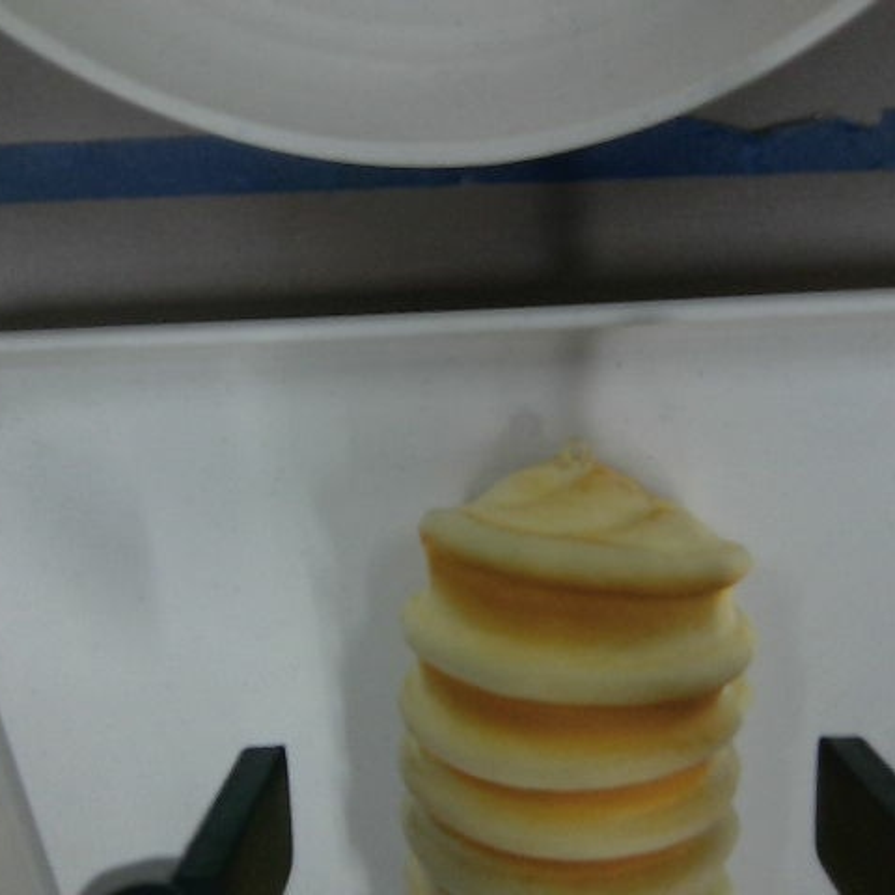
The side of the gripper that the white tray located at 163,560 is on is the left.
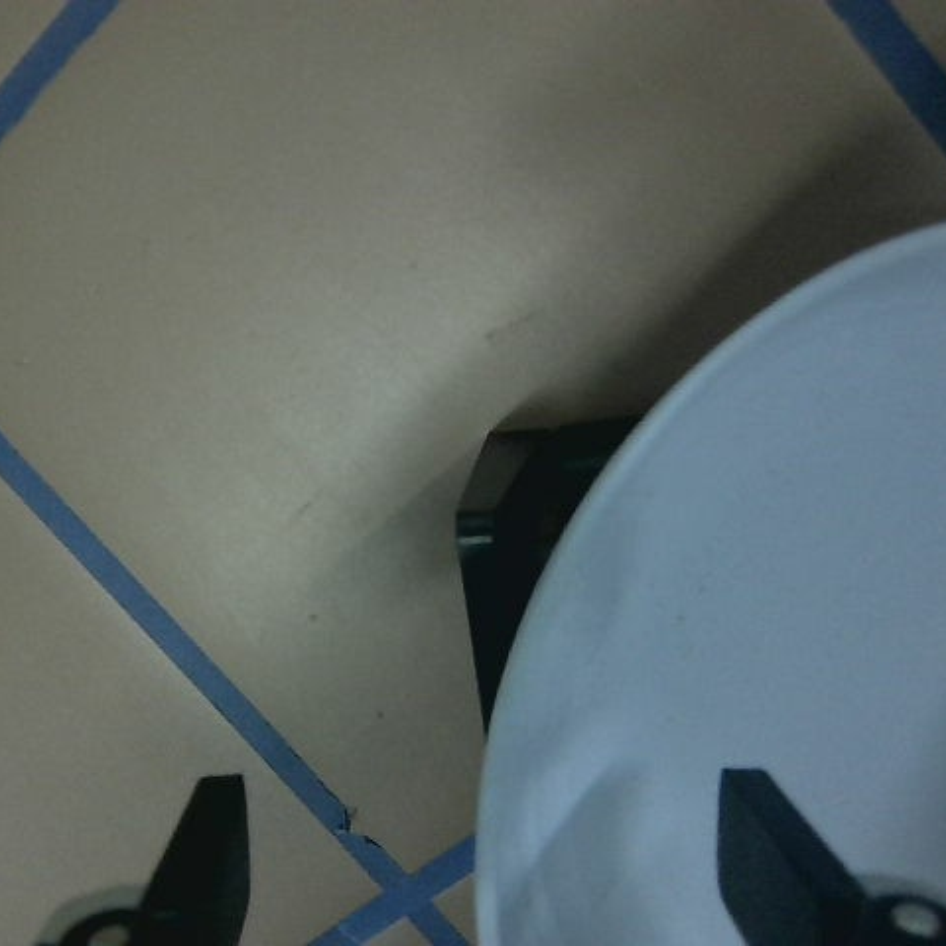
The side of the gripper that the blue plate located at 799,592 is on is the right.
